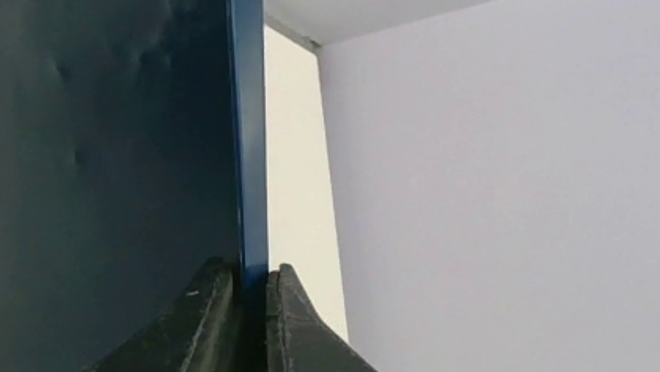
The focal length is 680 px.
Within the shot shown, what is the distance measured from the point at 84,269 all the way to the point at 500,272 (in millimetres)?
805

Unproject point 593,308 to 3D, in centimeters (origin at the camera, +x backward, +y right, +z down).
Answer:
(-86.7, 32.5, 15.2)

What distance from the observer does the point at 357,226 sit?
100.1cm

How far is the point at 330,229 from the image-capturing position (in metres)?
0.960

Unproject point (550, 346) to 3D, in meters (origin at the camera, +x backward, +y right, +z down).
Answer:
(-0.880, 0.278, 0.203)

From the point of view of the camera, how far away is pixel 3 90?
182 millimetres

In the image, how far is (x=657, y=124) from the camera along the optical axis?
86.5cm

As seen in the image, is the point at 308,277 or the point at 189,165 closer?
the point at 189,165

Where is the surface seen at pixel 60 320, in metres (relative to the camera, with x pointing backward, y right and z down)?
(-0.175, -0.072, 0.036)

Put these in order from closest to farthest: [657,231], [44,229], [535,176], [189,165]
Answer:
[189,165] → [44,229] → [657,231] → [535,176]

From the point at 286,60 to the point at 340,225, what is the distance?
0.839 ft

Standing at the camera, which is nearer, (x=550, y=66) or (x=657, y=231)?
(x=657, y=231)

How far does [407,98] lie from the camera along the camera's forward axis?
3.263 feet

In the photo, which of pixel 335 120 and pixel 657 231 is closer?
pixel 657 231

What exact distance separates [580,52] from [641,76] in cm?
8.0

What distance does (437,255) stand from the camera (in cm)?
95.1

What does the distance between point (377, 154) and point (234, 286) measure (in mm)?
877

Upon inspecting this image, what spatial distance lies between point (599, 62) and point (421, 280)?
1.201 feet

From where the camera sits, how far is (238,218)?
0.144m

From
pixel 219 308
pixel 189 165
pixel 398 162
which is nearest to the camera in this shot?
pixel 219 308

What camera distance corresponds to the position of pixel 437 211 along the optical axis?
0.958m

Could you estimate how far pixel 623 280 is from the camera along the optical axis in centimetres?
85.8

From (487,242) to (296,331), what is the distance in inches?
33.72
